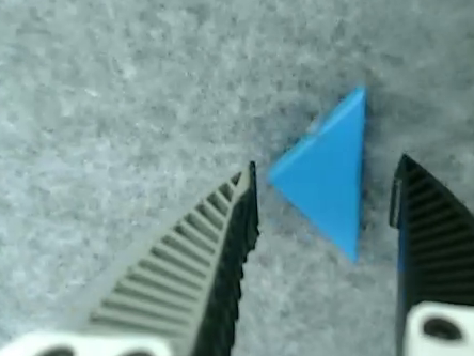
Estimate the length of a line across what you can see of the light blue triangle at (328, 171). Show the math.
Real size: about 2.4 cm
Endpoints: (272, 168), (362, 173)
Apparent size = sqrt((362 - 272)^2 + (173 - 168)^2) = 90 px
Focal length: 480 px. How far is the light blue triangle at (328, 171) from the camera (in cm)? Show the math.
Depth = focal length * real size / apparent size = 480 * 2.4 / 90 = 12.8 cm
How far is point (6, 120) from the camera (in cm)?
12.8
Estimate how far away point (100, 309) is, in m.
0.080
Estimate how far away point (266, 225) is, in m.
0.138
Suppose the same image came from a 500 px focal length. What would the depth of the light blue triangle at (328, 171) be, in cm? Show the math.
Depth = focal length * real size / apparent size = 500 * 2.4 / 90 = 13.3 cm
